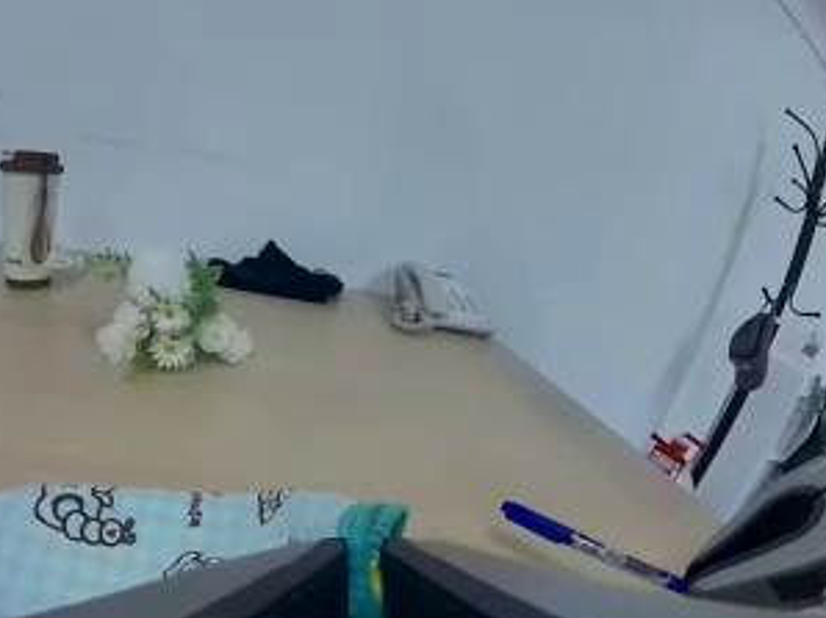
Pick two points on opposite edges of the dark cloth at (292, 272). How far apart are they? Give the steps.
Physical size: about 21.0 cm
Edge pixels: (234, 263), (341, 281)
Apparent size = sqrt((341 - 234)^2 + (281 - 263)^2) = 109 px
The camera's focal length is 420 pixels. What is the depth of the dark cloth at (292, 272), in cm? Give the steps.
Depth = focal length * physical size / apparent size = 420 * 21.0 / 109 = 80.9 cm
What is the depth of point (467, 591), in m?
0.08
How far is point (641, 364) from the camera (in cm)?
127.2
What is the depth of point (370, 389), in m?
0.48
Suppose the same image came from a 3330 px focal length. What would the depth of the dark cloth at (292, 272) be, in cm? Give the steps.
Depth = focal length * physical size / apparent size = 3330 * 21.0 / 109 = 641.6 cm
